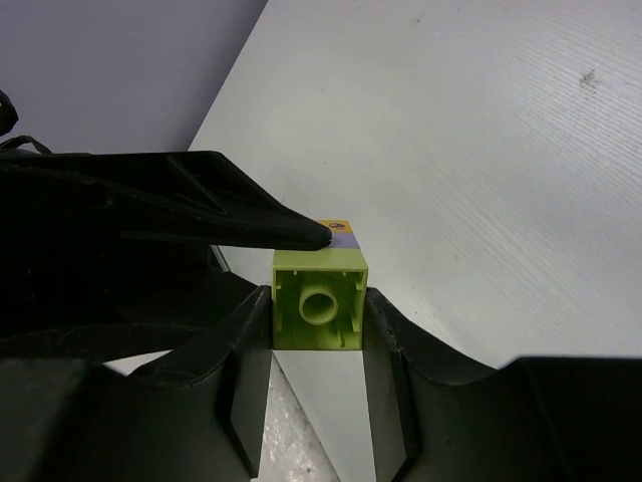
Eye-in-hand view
estimated 3D distance, the spot at 436,186 to the spot at 189,60 (meters): 0.50
dist the spot at 346,281 to the spot at 282,41 (meters): 0.55
depth diff the spot at 135,98 - the spot at 338,75 (meters): 0.17
distant one of the spot at 282,41, the spot at 436,186: spot at 282,41
line length the spot at 338,75 to the spot at 135,98 (meters): 0.37
camera depth of the spot at 107,405 (meters): 0.04
viewer distance to the spot at 189,60 (meters): 0.66
depth reading for the spot at 346,281 (meters): 0.14
